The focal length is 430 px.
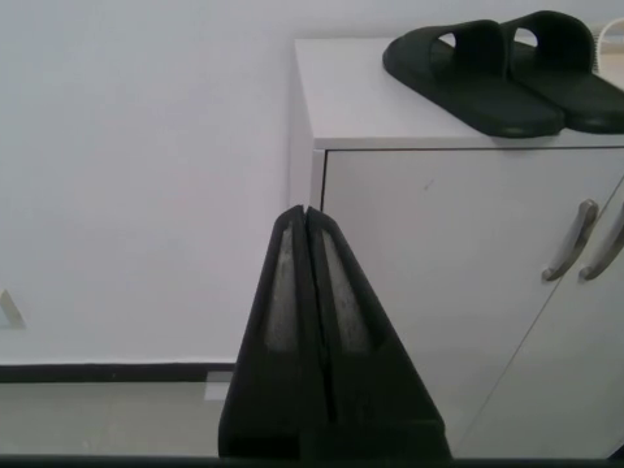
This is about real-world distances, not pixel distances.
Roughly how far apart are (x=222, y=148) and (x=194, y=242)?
168 mm

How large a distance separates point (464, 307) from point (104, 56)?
0.474 meters

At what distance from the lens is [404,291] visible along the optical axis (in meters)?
0.383

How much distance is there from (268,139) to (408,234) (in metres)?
0.279

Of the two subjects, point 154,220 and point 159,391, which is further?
point 159,391

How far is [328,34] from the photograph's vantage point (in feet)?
1.607

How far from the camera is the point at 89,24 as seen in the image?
44.6cm

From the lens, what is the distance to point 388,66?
1.265 feet

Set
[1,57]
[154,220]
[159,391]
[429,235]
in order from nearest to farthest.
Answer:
1. [429,235]
2. [1,57]
3. [154,220]
4. [159,391]

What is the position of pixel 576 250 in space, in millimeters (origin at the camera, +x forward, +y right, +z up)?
(364, 214, -13)

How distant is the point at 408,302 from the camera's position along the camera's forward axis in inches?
15.48

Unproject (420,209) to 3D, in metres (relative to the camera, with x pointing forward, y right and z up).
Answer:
(0.326, 0.080, 0.018)

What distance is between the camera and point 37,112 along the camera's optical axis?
493 mm

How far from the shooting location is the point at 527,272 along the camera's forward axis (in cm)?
38.9

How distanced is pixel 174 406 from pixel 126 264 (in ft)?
1.125

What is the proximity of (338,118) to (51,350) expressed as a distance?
775 millimetres

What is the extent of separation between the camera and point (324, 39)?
0.475m

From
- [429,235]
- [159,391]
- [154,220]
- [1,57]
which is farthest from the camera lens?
[159,391]

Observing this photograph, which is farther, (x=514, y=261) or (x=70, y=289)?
(x=70, y=289)

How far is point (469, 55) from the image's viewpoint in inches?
14.62

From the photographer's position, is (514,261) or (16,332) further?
(16,332)

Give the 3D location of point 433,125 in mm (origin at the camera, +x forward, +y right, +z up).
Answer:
(303, 83, 75)

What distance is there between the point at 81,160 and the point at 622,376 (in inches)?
28.44
